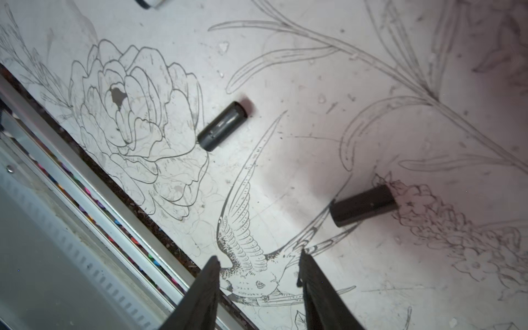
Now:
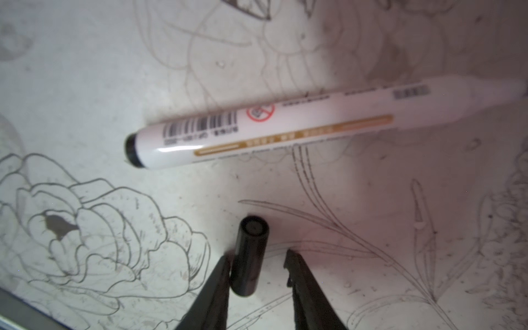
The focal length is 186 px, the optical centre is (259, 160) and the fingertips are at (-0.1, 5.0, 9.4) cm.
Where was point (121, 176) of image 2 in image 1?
[140, 37]
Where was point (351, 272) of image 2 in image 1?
[320, 80]
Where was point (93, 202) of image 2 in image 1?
[130, 68]
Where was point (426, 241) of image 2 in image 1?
[383, 9]
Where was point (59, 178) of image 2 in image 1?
[113, 54]
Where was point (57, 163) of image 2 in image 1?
[111, 42]
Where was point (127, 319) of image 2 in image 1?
[164, 186]
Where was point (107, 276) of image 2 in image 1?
[147, 139]
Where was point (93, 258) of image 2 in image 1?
[137, 122]
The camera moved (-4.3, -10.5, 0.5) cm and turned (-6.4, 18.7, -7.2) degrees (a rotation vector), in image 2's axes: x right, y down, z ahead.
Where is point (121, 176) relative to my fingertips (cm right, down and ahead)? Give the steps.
In image 1: (140, 37)
Lens distortion: small
With the camera's turn undone = (140, 37) rotated by (6.4, -18.7, 7.2) degrees = (33, -74)
Parallax in y = -74 - 176 = -250 px
Pixels from centre = -74 - 160 = -234 px
Depth = (focal length · move down - pixels from centre · move ahead) / parallax = (186 · (-10.5) - (-234) · 0.5) / (-250) = (-1953 - (-117)) / (-250) = -1836 / (-250) = 7.3 cm
Right of the camera = (x - centre x) · depth / focal length = (121 - 259) · 7.3 / 186 = -5.4 cm
Down from the camera = (y - centre y) · depth / focal length = (176 - 160) · 7.3 / 186 = 0.6 cm
Offset = (right, down, depth) - fingertips = (-5.4, 0.6, 7.3) - (-0.1, 5.0, 9.4) = (-5.3, -4.4, -2.1) cm
Between the fingers? no
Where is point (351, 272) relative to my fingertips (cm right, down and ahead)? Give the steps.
In image 1: (320, 80)
Lens distortion: small
With the camera's turn undone = (320, 80) rotated by (6.4, -18.7, 7.2) degrees = (269, 64)
Parallax in y = 64 - 272 = -208 px
Pixels from centre = 64 - 160 = -96 px
Depth = (focal length · move down - pixels from centre · move ahead) / parallax = (186 · (-10.5) - (-96) · 0.5) / (-208) = (-1953 - (-48)) / (-208) = -1905 / (-208) = 9.2 cm
Right of the camera ≈ 4.6 cm
Down from the camera ≈ 5.2 cm
Offset = (right, down, depth) - fingertips = (4.6, 5.2, 9.2) - (-0.1, 5.0, 9.4) = (4.7, 0.2, -0.2) cm
Between the fingers? maybe
